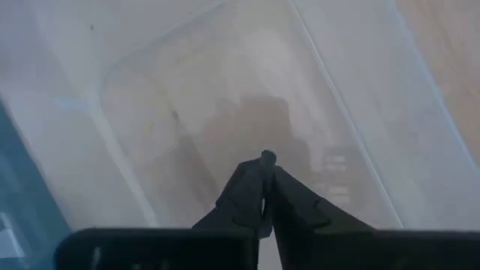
Input: lateral offset of the bin at [180, 112] from the gripper fingers, in millimetres? Number only. Positive means right.
Output: -42
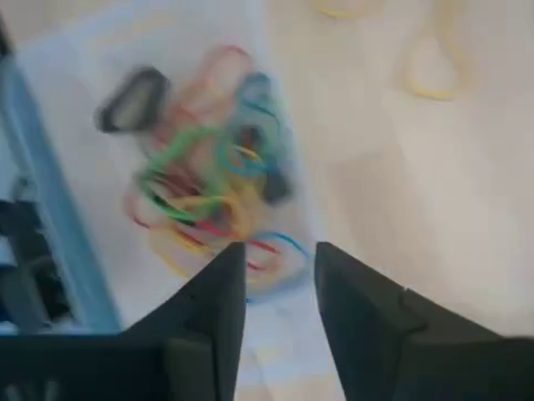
Input: lateral offset of the bin at [61, 67] from the gripper fingers, in millimetres? Number only. Positive means right.
Output: -141
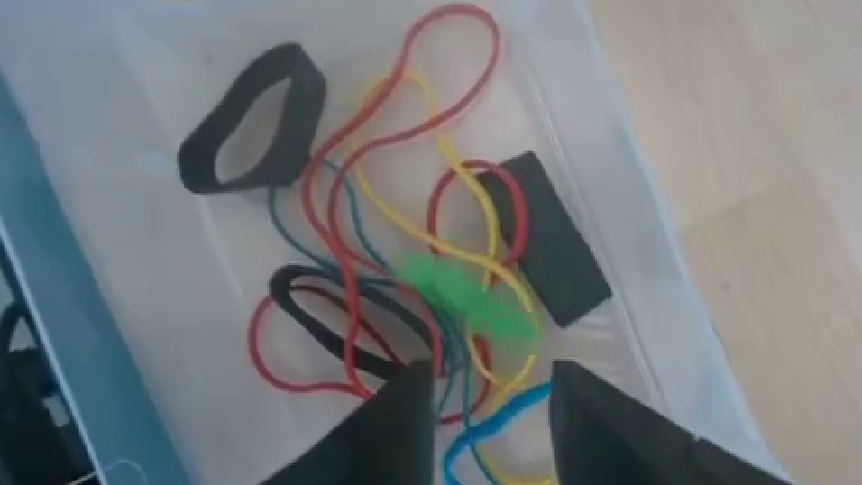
Input: lateral offset of the black block at [552, 237] from the gripper fingers, in millimetres? Number only. Use signs: + is right.
Output: +27
